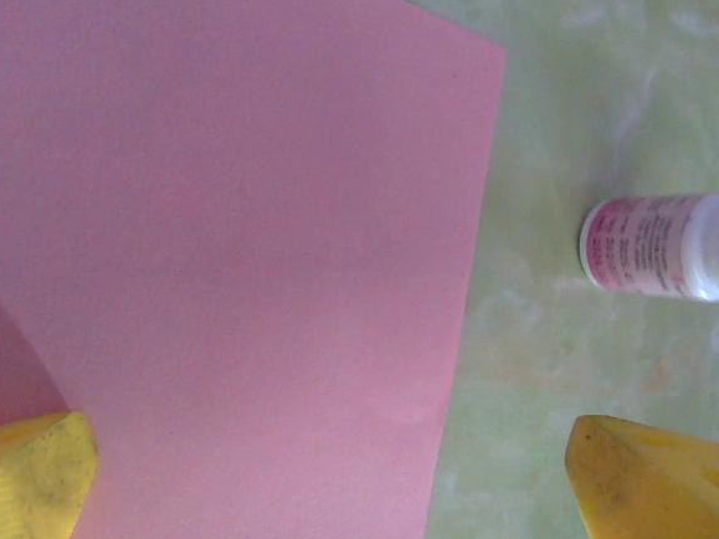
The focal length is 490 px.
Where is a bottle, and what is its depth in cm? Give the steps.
Position in the image: (648, 245)
Endpoints: (648, 196), (648, 294)
Size in the image = 294 - 196 = 98 px
True size ≈ 2.7 cm
Depth = focal length * true size / size in the image = 490 * 2.7 / 98 = 13.5 cm
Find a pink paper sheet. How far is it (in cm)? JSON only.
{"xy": [206, 170], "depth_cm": 9.9}
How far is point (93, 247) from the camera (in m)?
0.091
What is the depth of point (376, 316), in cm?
11.9
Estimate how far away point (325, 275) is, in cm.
11.2
